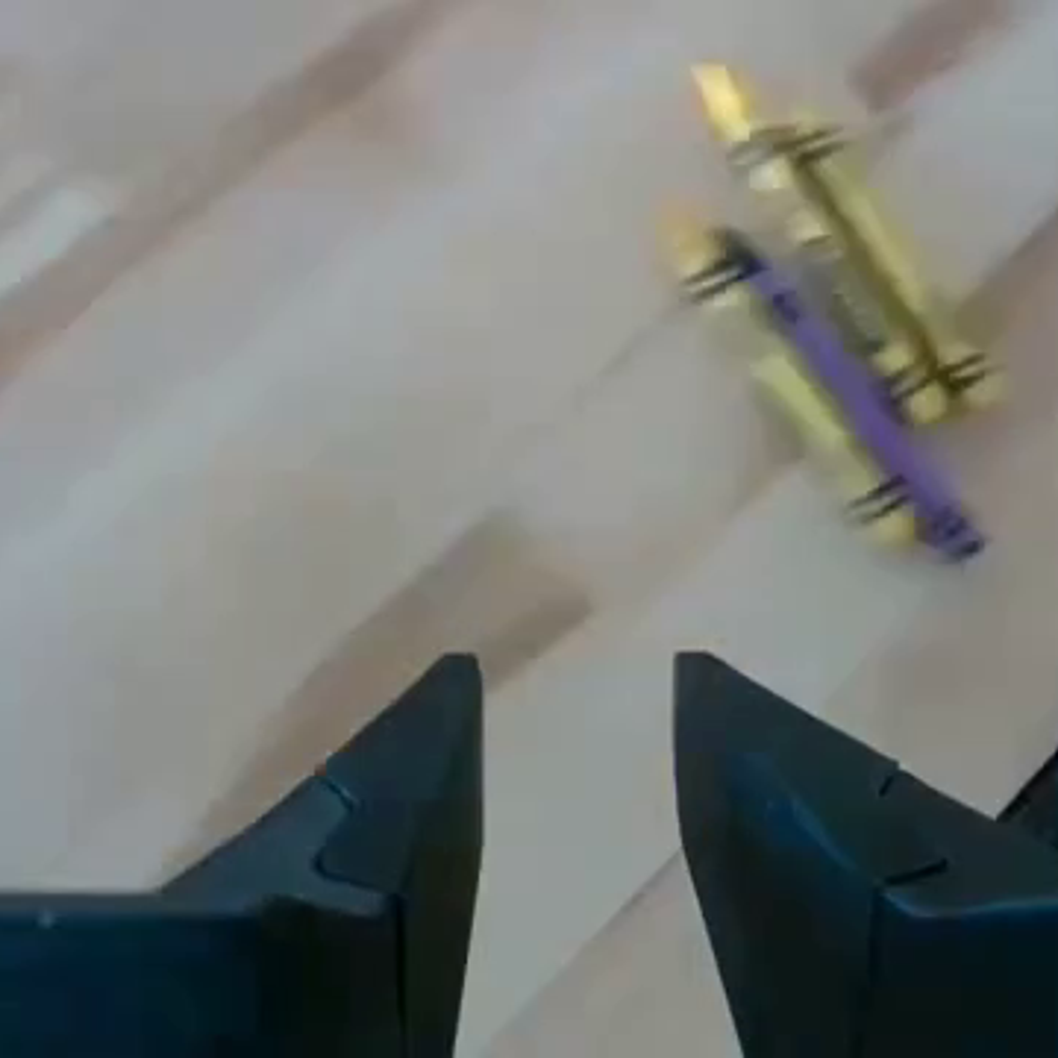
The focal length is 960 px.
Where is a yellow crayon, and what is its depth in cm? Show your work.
Pixel: (874, 489)
Edge pixels: (671, 222), (909, 543)
Apparent span = sqrt((909 - 671)^2 + (543 - 222)^2) = 400 px
True span: about 9.1 cm
Depth = focal length * true span / apparent span = 960 * 9.1 / 400 = 21.8 cm
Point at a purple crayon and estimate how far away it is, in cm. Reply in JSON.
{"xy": [833, 365], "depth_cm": 21.7}
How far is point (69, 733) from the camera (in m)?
0.186
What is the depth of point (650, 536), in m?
0.208
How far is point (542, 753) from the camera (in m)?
0.203
